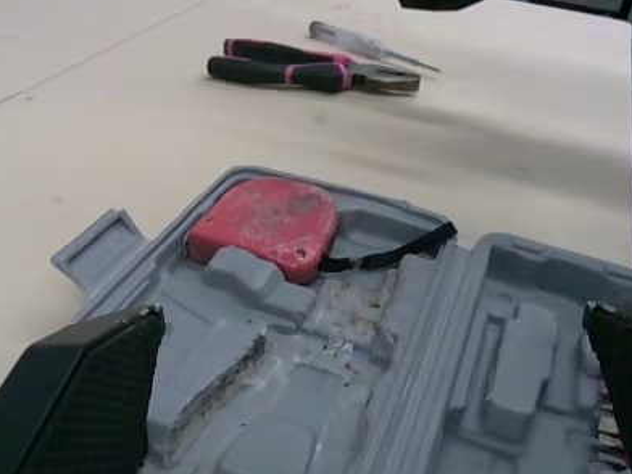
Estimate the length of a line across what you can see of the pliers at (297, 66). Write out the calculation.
Actual span ≈ 15.1 cm
Endpoints: (211, 58), (419, 79)
Span in pixels = √((419 - 211)² + (79 - 58)²) = 209 px
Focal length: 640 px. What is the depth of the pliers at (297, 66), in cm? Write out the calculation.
Distance from the camera = focal length · actual span / span in pixels = 640 · 15.1 / 209 = 46.2 cm
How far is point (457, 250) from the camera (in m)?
0.29
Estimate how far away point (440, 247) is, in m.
0.29
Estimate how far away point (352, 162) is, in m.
0.38
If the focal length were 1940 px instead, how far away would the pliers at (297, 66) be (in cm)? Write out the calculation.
Distance from the camera = focal length · actual span / span in pixels = 1940 · 15.1 / 209 = 140.2 cm
